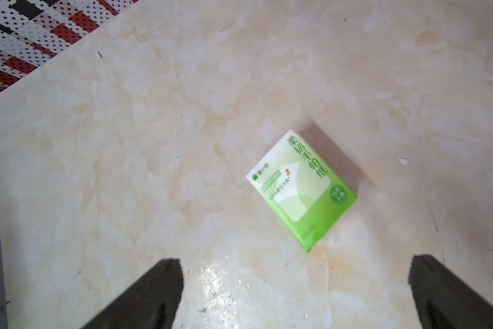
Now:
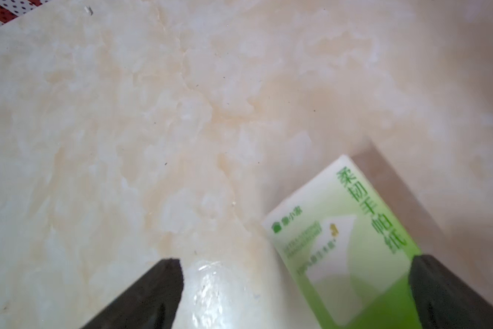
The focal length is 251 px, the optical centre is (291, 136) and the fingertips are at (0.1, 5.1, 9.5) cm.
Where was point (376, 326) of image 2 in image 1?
[314, 217]
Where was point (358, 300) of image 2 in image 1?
[304, 206]
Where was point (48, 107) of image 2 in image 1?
[80, 132]
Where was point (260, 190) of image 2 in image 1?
[245, 163]
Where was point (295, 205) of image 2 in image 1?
[264, 163]
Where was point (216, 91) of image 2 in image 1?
[206, 102]
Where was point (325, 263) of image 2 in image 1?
[284, 191]
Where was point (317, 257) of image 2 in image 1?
[280, 188]
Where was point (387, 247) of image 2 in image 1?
[318, 175]
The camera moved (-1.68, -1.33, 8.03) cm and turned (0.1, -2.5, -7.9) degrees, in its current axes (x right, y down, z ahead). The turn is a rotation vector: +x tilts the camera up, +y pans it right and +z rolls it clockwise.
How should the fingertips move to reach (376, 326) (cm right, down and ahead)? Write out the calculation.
In image 1: (314, 217)
Lens distortion: small
With the camera's turn undone = (314, 217) rotated by (-0.1, 2.5, 7.9) degrees = (314, 221)
Disparity in y = 221 - 326 = -105 px
Pixels from centre = 221 - 136 = 85 px
Depth = (focal length * move down - pixels from centre * move ahead) / disparity = (251 * (-1.33) - 85 * 8.03) / (-105) = (-333.83 - 682.55) / (-105) = -1016.38 / (-105) = 9.7 cm
Right of the camera ~ 3.3 cm
Down from the camera ~ 6.9 cm
From the fingertips = (right, down, depth) - fingertips = (3.3, 6.9, 9.7) - (0.1, 5.1, 9.5) = (3.2, 1.8, 0.2) cm
Between the fingers? maybe
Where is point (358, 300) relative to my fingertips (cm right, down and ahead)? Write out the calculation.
In image 1: (304, 206)
Lens distortion: small
With the camera's turn undone = (304, 206) rotated by (-0.1, 2.5, 7.9) degrees = (305, 209)
Disparity in y = 209 - 300 = -91 px
Pixels from centre = 209 - 136 = 73 px
Depth = (focal length * move down - pixels from centre * move ahead) / disparity = (251 * (-1.33) - 73 * 8.03) / (-91) = (-333.83 - 586.19) / (-91) = -920.02 / (-91) = 10.1 cm
Right of the camera ~ 2.7 cm
Down from the camera ~ 6.2 cm
From the fingertips = (right, down, depth) - fingertips = (2.7, 6.2, 10.1) - (0.1, 5.1, 9.5) = (2.6, 1.1, 0.6) cm
Between the fingers? maybe
